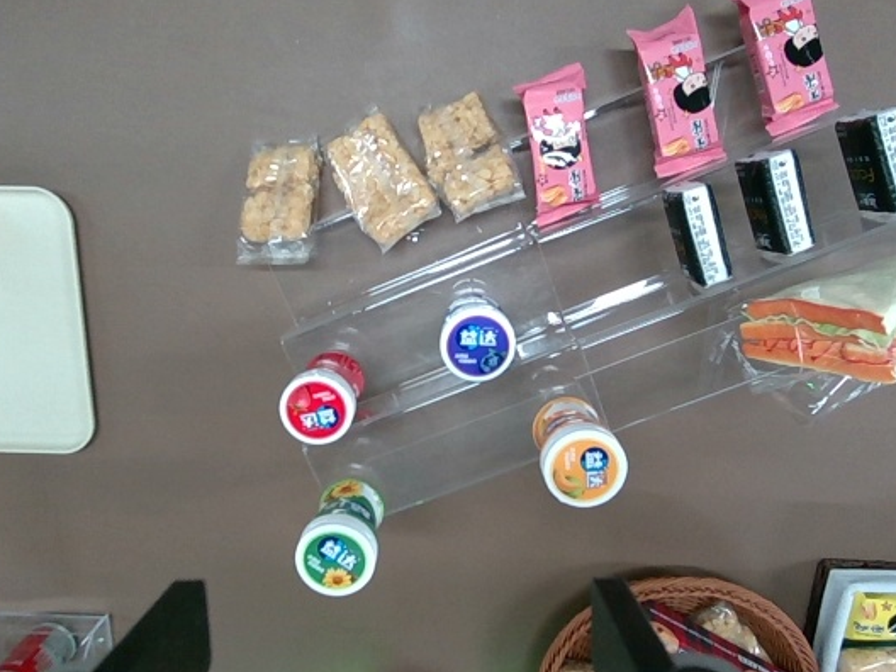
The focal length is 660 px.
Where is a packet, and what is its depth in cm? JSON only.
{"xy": [667, 50], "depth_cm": 52.6}
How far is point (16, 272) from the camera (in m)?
0.635
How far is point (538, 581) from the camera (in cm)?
70.2
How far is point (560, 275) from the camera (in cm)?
62.9
